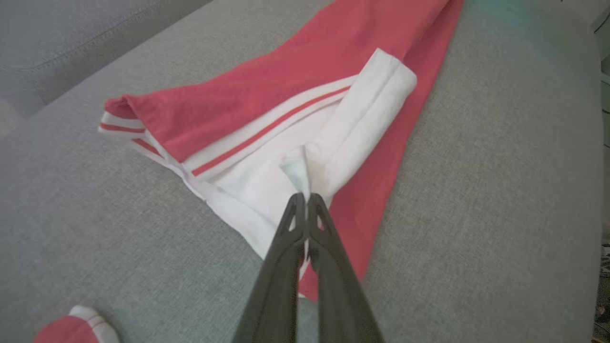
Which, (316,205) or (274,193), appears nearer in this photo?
(316,205)

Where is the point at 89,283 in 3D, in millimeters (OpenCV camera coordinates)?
(-122, 57, 125)

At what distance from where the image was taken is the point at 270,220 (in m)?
0.130

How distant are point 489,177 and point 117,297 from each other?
0.251m

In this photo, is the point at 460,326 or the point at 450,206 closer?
the point at 460,326

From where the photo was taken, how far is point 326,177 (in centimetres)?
12.7

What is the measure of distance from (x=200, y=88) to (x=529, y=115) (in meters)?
0.273

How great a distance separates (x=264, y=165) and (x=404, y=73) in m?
0.109

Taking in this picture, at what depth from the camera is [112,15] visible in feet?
1.054

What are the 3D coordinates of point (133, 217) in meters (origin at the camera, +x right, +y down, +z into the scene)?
(-0.107, 0.022, 0.142)

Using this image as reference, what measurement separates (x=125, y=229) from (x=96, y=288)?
1.36 inches

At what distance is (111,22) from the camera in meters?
0.321

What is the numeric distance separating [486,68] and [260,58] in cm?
21.1

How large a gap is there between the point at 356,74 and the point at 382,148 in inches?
2.48

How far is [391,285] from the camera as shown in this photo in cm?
13.3

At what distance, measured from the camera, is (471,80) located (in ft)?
0.678

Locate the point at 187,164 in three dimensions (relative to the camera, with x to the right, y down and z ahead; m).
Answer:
(-0.072, -0.011, 0.142)

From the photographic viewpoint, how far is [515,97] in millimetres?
205

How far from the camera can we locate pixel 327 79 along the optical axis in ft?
0.559

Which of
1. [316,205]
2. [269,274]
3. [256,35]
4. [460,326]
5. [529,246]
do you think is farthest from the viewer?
[256,35]

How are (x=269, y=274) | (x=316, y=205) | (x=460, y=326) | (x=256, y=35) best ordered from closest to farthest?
(x=269, y=274)
(x=316, y=205)
(x=460, y=326)
(x=256, y=35)

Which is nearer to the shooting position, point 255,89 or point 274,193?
point 274,193

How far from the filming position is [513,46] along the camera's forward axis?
0.781ft
